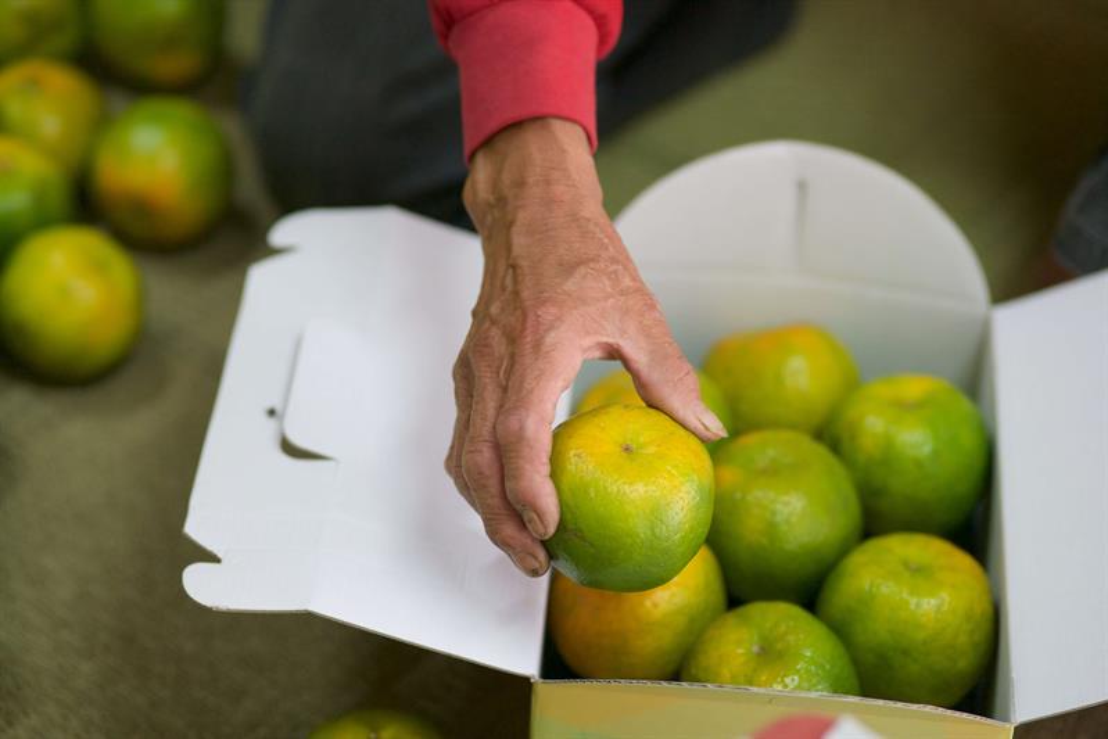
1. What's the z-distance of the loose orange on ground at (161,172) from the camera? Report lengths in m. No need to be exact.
About 1.04 m
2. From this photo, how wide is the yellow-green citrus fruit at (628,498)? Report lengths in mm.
About 67 mm
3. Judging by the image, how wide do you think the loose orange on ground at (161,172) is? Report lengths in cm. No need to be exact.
About 8 cm
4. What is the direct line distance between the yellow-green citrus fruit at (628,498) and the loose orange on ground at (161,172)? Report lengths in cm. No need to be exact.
About 49 cm
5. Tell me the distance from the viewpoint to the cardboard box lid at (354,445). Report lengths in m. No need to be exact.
About 0.72 m
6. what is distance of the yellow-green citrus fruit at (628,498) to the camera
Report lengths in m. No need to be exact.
About 0.65 m
